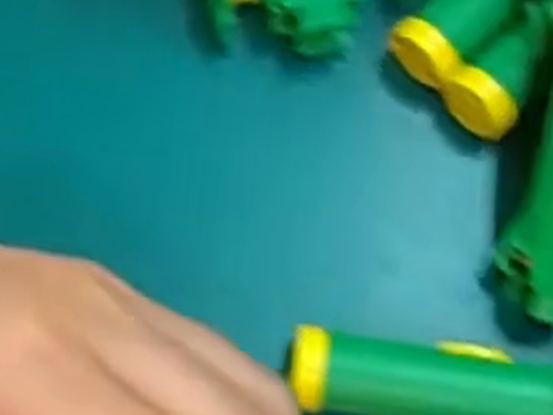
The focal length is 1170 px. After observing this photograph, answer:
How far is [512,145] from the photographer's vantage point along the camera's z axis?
320 millimetres

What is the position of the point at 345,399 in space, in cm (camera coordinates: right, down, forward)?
(1.6, 4.6, 28.6)

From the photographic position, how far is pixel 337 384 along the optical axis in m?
0.285

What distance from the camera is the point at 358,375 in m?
0.285

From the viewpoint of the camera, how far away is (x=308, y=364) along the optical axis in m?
0.284

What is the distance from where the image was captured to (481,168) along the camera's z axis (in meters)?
0.327

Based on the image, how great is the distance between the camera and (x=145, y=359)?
22.4 centimetres

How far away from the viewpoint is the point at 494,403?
28.4 cm

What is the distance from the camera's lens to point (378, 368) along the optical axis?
28.5 cm

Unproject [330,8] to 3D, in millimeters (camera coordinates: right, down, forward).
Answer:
(14, -53, 306)

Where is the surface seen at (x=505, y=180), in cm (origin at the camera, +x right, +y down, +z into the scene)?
(6.3, -0.8, 32.5)

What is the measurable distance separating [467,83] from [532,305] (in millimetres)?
60

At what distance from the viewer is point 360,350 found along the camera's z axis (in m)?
0.285
